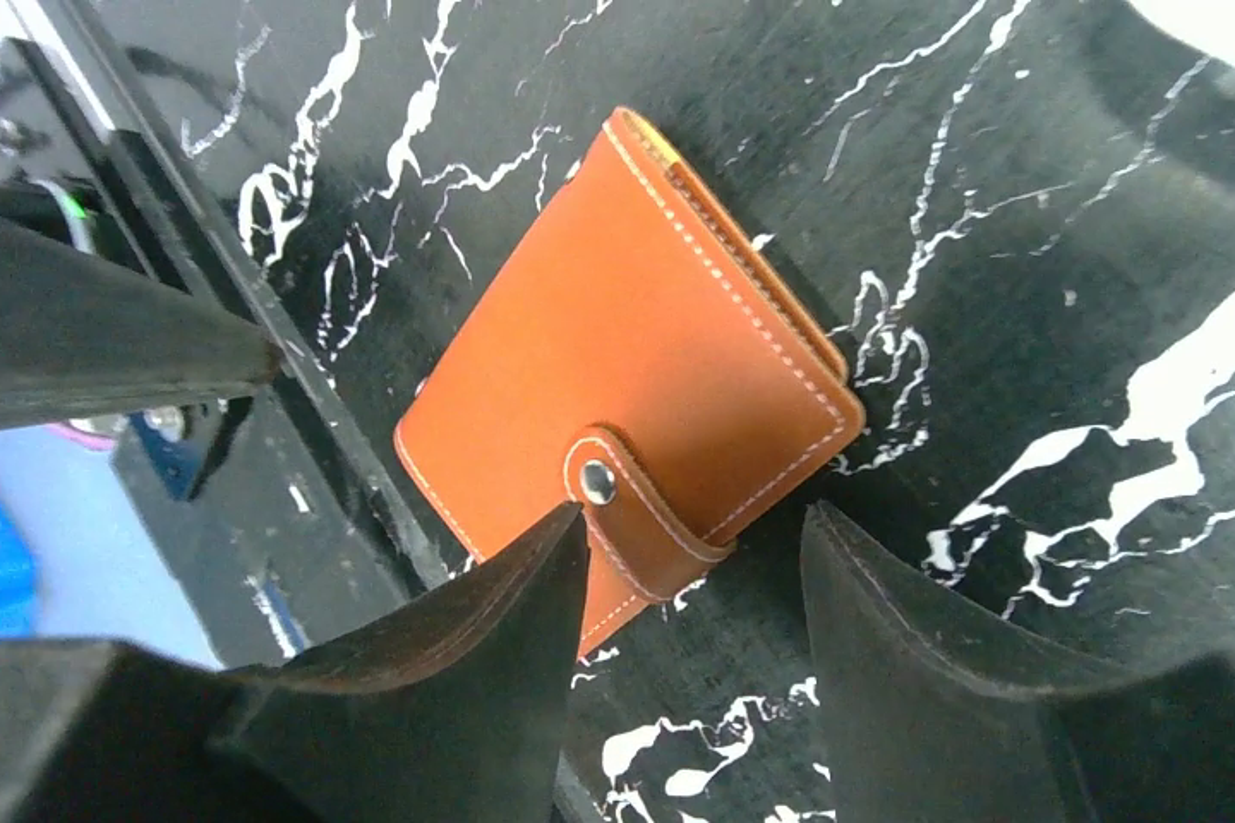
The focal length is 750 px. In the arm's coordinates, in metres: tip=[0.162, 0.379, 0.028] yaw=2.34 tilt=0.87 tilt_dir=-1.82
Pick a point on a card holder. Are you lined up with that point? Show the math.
Card holder: pixel (638, 393)
Where the gripper would land if lowered vertically: (693, 514)
Error right in the picture ≈ -0.012 m
Error up in the picture ≈ 0.023 m
Picture right, in the arm's axes = (cos(yaw), sin(yaw)) = (cos(2.34), sin(2.34)) = (-0.696, 0.718)
Picture up, in the arm's axes = (-sin(yaw), cos(yaw)) = (-0.718, -0.696)
Move = error right * picture right + error up * picture up = -0.012 * (-0.696, 0.718) + 0.023 * (-0.718, -0.696) = (-0.008, -0.025) m
Goal = tip + move = (0.162, 0.379) + (-0.008, -0.025) = (0.154, 0.354) m
Distance to move = sqrt((-0.008)^2 + (-0.025)^2) = 0.026 m
Lined up (within 0.02 m)? 0.026 >= 0.02, so no
